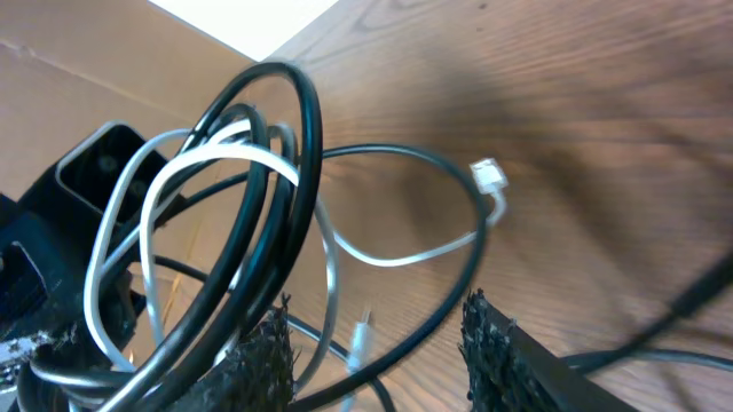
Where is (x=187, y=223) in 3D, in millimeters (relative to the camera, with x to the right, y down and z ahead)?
(-420, 46, 885)

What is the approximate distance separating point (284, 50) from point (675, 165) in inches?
30.22

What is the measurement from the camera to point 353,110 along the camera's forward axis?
0.468 m

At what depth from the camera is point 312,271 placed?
1.373 ft

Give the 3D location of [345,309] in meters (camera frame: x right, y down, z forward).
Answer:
(-0.017, 0.099, 0.350)

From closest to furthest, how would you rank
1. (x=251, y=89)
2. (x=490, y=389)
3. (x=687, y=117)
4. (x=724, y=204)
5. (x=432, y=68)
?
(x=490, y=389) → (x=724, y=204) → (x=687, y=117) → (x=432, y=68) → (x=251, y=89)

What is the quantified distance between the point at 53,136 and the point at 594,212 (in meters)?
0.924

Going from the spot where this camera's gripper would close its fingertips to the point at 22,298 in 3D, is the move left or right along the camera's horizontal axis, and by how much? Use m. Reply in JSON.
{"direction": "left", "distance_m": 0.114}

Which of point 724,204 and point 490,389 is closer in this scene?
point 490,389

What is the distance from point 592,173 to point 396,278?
16.4 cm

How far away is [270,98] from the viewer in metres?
0.756

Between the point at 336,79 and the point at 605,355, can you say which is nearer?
the point at 605,355

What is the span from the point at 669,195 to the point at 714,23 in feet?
0.310

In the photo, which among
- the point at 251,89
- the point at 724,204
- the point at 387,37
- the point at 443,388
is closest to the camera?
the point at 724,204

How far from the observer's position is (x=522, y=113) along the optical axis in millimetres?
266

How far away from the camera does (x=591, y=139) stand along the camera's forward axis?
22.1cm

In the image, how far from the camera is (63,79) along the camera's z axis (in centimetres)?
73.9

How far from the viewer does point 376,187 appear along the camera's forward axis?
14.83 inches

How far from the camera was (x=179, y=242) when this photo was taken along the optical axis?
0.876 m

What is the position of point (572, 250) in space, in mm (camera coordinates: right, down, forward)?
(118, 26, 209)

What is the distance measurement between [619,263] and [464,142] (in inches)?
5.78

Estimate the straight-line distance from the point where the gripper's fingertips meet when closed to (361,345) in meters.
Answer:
0.238

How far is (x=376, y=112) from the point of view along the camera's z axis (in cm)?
42.4

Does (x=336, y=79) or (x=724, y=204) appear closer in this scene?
(x=724, y=204)

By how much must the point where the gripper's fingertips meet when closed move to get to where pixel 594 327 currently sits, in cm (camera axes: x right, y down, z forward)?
(11.9, 2.8, 9.3)

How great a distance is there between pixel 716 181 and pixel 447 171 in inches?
6.50

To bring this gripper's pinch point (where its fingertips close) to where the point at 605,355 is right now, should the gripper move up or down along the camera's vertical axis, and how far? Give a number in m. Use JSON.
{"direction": "down", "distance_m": 0.039}
